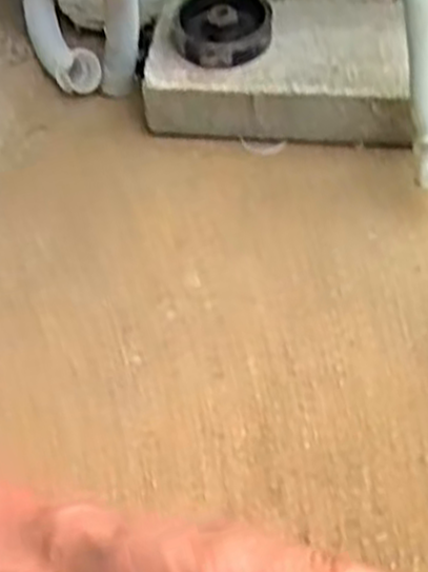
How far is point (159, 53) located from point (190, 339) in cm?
30.7

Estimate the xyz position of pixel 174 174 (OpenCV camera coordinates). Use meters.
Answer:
(-0.038, -0.104, 0.805)

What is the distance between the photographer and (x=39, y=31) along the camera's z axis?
872 millimetres

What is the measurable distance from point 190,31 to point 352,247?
0.863 ft

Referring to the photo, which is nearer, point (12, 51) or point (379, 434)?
point (379, 434)

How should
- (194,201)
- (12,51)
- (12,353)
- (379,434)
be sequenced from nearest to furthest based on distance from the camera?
(379,434)
(12,353)
(194,201)
(12,51)

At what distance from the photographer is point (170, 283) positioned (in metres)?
0.72

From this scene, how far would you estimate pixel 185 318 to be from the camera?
69.2cm

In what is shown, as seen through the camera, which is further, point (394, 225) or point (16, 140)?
point (16, 140)

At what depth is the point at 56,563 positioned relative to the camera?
286 mm

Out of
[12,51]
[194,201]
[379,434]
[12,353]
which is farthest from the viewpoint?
[12,51]

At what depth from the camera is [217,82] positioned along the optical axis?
788 mm

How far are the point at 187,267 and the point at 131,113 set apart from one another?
0.683ft

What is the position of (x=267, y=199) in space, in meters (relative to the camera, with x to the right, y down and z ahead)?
(0.051, -0.079, 0.783)

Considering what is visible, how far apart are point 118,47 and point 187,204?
178 mm

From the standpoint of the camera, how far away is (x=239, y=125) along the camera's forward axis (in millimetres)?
807

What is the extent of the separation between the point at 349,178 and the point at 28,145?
319mm

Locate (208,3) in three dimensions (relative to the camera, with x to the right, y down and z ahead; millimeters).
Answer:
(-4, -261, 819)

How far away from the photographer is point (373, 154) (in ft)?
2.63

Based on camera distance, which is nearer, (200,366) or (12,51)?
(200,366)

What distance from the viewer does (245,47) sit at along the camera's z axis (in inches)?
31.14

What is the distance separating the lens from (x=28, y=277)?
72.8cm

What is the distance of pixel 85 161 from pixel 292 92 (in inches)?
8.37
